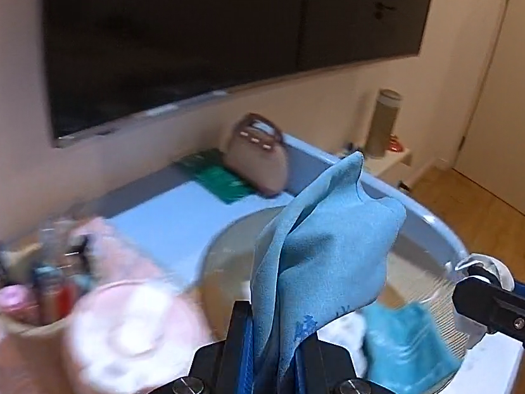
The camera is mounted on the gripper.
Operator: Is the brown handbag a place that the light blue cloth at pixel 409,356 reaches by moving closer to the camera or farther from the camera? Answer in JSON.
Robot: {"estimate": "farther"}
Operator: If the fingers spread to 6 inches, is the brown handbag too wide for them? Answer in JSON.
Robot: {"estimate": false}
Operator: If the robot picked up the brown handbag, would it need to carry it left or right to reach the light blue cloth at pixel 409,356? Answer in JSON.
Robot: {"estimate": "right"}
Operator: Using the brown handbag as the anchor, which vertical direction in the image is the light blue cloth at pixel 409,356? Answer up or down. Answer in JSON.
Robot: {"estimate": "down"}
